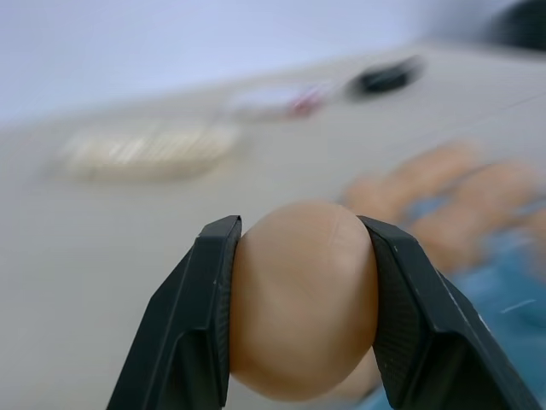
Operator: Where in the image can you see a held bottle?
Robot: Held bottle not found
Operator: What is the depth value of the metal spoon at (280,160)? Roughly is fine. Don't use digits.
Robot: Not in the image
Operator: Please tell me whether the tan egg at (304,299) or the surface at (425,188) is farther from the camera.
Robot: The surface at (425,188)
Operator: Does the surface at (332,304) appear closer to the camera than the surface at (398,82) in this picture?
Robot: Yes
